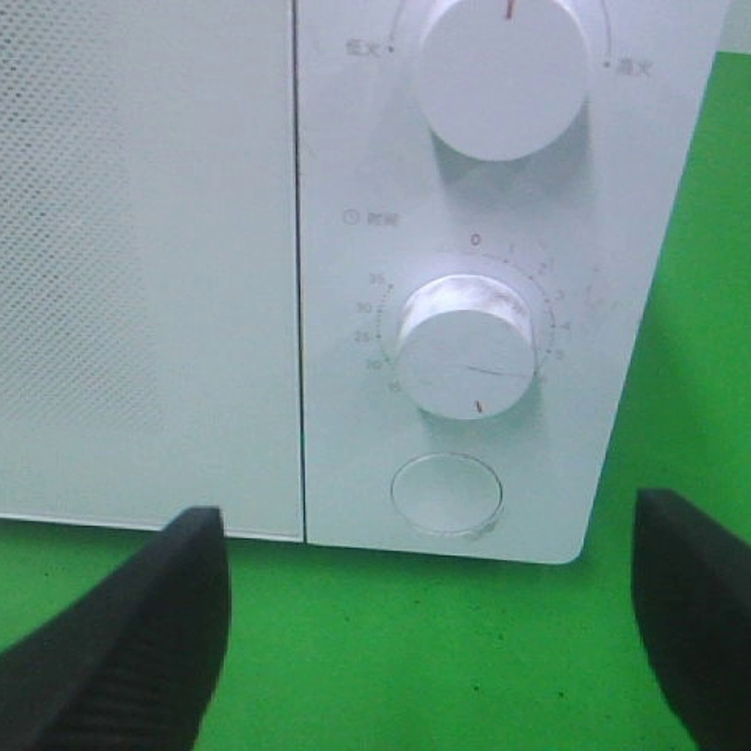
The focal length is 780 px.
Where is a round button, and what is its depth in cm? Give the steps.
Pixel: (449, 493)
Edges: (391, 495), (503, 495)
Size in the image = 503 - 391 = 112 px
Actual size: about 3.5 cm
Depth = focal length * actual size / size in the image = 780 * 3.5 / 112 = 24.4 cm
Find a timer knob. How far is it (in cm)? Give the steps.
Pixel: (465, 359)
Edges: (465, 274), (465, 420)
Size in the image = 420 - 274 = 146 px
Actual size: about 3.9 cm
Depth = focal length * actual size / size in the image = 780 * 3.9 / 146 = 20.8 cm
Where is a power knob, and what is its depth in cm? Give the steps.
Pixel: (507, 71)
Edges: (416, 81), (587, 81)
Size in the image = 587 - 416 = 171 px
Actual size: about 3.5 cm
Depth = focal length * actual size / size in the image = 780 * 3.5 / 171 = 16.0 cm
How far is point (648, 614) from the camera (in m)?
0.11
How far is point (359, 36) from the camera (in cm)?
17.4
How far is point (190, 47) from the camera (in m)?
0.18
